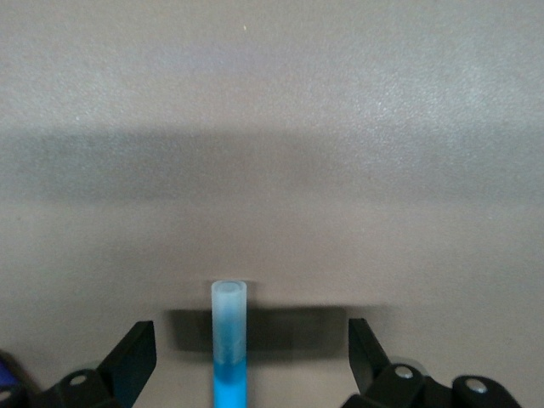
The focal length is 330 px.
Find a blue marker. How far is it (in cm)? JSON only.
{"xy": [229, 293], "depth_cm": 14.5}
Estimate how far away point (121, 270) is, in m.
0.15
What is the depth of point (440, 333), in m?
0.15
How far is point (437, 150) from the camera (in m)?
0.14
